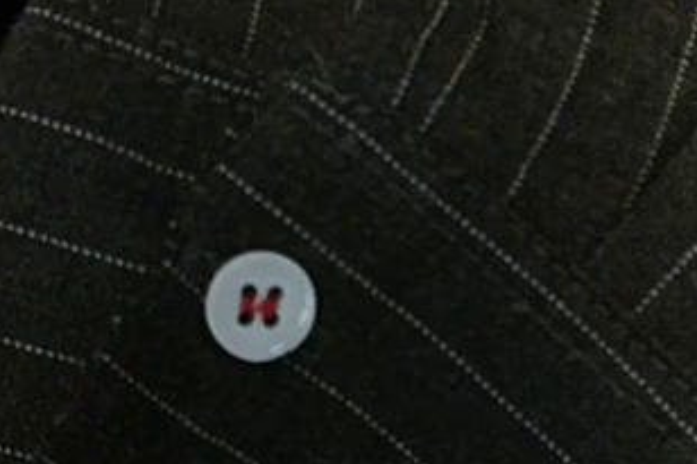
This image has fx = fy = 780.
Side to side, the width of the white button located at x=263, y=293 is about 0.011 meters.
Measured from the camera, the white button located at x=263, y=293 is 0.080 meters away.
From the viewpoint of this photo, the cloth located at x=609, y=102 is 0.075 meters away.
